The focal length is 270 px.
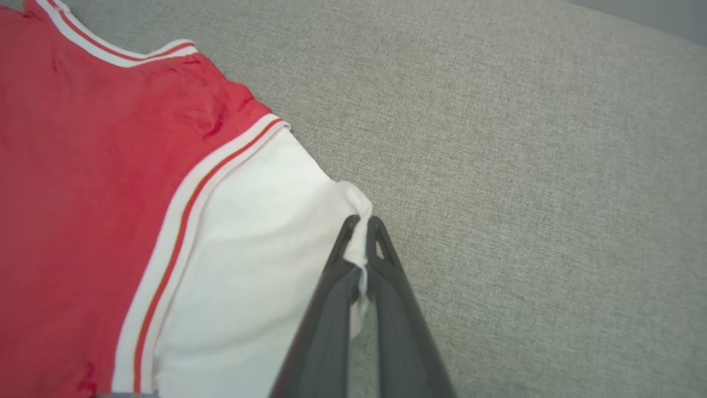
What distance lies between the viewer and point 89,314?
0.425ft

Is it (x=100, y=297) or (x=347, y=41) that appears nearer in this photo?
(x=100, y=297)

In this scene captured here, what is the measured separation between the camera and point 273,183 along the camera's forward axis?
0.490ft

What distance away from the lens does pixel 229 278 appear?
5.41 inches

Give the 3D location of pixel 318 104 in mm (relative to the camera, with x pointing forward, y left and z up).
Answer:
(173, 22, 59)

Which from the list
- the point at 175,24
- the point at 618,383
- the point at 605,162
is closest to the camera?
the point at 618,383

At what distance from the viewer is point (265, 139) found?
6.18 inches

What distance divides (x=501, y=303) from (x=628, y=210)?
0.328 ft

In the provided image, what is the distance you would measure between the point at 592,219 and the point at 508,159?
58mm

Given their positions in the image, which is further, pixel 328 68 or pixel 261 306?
pixel 328 68

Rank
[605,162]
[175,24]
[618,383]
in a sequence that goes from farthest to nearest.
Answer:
[175,24], [605,162], [618,383]

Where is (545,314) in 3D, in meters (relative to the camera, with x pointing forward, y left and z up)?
(0.138, -0.101, -0.061)

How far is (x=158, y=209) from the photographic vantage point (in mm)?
144

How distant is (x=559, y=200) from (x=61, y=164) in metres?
0.293

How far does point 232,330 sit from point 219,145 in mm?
99

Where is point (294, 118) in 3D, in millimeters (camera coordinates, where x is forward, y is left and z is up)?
(170, 36, 50)

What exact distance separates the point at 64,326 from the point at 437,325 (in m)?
0.187

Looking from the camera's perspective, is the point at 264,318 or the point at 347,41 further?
the point at 347,41

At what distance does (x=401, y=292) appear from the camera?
0.070 m

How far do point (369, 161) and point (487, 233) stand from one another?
0.077 meters

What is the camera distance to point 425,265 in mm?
144

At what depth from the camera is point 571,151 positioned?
0.165 m

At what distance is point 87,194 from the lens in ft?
0.480
